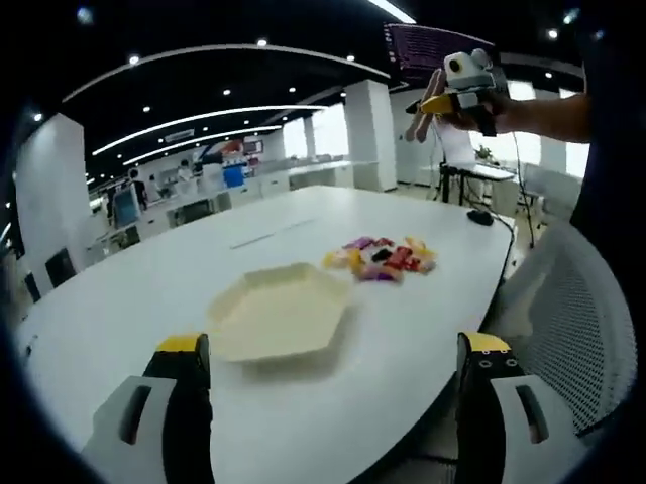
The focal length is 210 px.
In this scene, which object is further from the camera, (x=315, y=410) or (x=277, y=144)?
(x=277, y=144)

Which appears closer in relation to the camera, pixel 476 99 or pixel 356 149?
pixel 476 99

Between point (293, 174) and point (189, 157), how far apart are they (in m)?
4.642

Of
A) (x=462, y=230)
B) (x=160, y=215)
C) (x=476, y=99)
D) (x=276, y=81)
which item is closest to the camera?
(x=476, y=99)

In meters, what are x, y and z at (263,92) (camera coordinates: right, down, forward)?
(-1.557, -3.521, 3.799)

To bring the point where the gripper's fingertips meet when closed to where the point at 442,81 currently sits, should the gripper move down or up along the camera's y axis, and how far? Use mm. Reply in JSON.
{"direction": "up", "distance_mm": 298}

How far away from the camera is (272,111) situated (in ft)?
16.418

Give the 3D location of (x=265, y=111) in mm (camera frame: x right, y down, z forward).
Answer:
(-1850, -3771, 4949)

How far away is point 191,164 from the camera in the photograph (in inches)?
197.24

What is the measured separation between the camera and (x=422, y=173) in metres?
4.341

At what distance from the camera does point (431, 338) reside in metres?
0.233

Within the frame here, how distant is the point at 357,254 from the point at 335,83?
5.080 metres

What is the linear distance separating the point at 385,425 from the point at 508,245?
51.3 centimetres

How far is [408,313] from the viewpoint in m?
0.283

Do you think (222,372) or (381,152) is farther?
(381,152)

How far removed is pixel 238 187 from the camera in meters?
2.291

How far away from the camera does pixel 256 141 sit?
4790mm

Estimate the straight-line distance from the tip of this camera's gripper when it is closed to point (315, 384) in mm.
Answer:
122

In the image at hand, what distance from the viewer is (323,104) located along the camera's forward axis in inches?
188.43

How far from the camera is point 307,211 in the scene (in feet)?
2.738

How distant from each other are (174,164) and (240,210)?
606.4 cm

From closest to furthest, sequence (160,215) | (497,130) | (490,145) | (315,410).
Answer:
(315,410) → (497,130) → (160,215) → (490,145)

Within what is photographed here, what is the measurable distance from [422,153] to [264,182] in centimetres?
355.5

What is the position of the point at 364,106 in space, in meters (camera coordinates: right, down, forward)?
(0.677, -2.844, 3.665)

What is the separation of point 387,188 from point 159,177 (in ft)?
20.536

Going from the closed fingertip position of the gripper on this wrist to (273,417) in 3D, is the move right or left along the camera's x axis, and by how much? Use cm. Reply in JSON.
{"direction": "left", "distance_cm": 5.6}

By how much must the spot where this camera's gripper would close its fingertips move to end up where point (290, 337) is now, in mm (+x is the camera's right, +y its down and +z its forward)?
(-52, 69, 132)
